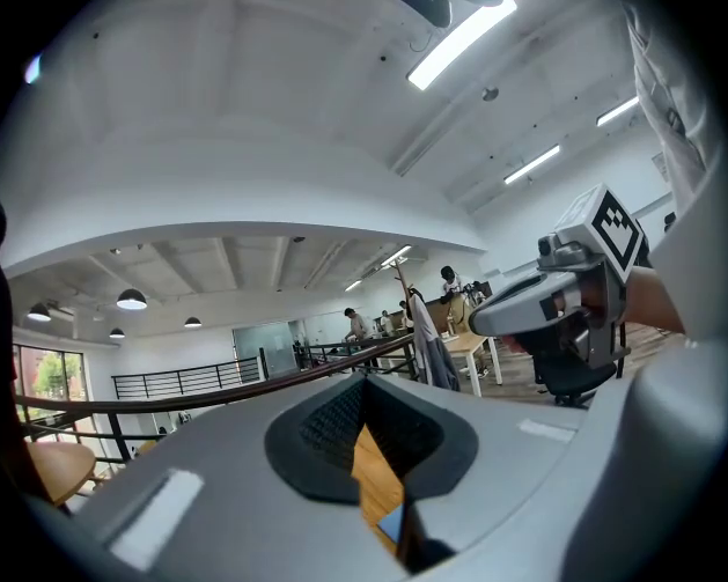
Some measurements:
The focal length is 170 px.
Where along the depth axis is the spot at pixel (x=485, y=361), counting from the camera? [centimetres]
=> 256.8
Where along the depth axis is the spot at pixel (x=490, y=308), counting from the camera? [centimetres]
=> 14.2
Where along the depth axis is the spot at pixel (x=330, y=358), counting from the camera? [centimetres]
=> 407.4
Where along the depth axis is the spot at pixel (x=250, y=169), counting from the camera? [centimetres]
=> 128.8
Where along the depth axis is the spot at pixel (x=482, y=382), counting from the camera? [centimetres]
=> 201.3
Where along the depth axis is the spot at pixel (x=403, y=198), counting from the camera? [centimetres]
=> 245.1
